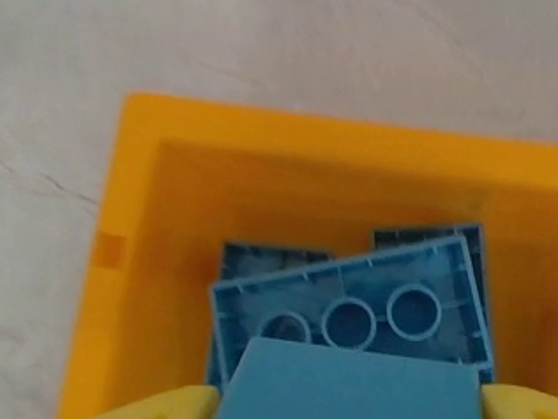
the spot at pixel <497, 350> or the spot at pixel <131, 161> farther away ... spot at pixel <497, 350>
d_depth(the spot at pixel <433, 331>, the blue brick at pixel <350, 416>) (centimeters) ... 8.0
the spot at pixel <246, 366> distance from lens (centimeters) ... 8.9
